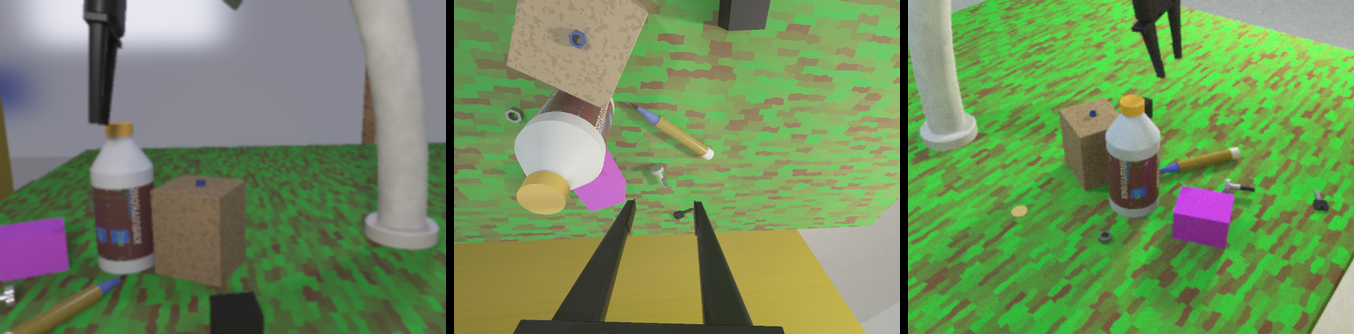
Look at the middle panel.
> Between the box at column 568, row 63 and the bottle at column 561, row 150, which lies closer to the gripper fingers?
the bottle
> Between the nut at column 573, row 41 and the block at column 603, row 187, which lies closer to the gripper fingers?
the nut
> Q: how far are the fingertips from the bolt at column 658, row 170 (centimetres)?
17.9 cm
> For the marker at column 676, row 133, what's the left/right correction for the gripper (centimetres)?
right by 0.5 cm
